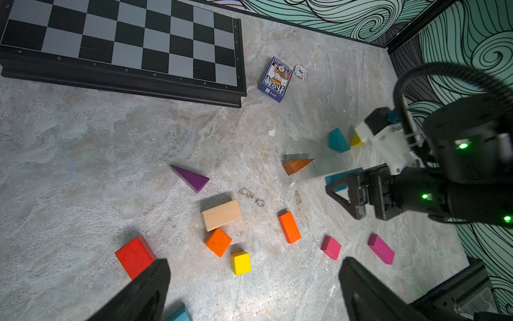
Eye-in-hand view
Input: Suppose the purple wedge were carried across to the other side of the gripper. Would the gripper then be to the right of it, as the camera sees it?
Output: No
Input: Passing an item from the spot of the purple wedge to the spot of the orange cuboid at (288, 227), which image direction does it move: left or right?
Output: Right
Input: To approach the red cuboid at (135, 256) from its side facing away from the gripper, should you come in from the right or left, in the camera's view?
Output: Left
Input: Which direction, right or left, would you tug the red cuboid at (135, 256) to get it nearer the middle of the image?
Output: Right
